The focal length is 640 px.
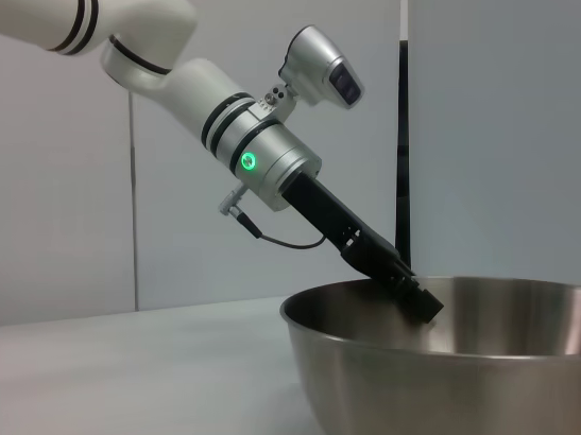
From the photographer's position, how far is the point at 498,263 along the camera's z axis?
0.854 meters

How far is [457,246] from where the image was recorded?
36.48 inches

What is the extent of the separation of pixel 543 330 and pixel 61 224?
0.557 metres

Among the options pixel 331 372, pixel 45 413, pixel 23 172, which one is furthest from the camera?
pixel 23 172

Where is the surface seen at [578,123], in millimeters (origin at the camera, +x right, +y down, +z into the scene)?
(329, -107, 731)

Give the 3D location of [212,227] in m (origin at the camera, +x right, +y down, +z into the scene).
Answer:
(-0.103, 0.014, 0.862)

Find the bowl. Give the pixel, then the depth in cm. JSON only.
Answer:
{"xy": [478, 401], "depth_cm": 29.1}

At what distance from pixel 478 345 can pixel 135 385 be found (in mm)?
276

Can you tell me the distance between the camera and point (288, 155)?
506mm

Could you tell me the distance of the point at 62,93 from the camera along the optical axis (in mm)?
760

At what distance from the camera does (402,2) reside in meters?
0.982

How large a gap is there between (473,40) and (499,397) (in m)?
0.682

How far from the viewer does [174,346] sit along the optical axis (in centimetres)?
65.7

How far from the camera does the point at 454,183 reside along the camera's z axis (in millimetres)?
922

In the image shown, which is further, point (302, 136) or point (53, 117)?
point (302, 136)

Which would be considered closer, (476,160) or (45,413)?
(45,413)

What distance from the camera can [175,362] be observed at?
0.599 meters

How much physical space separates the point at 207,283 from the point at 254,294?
7.3 cm
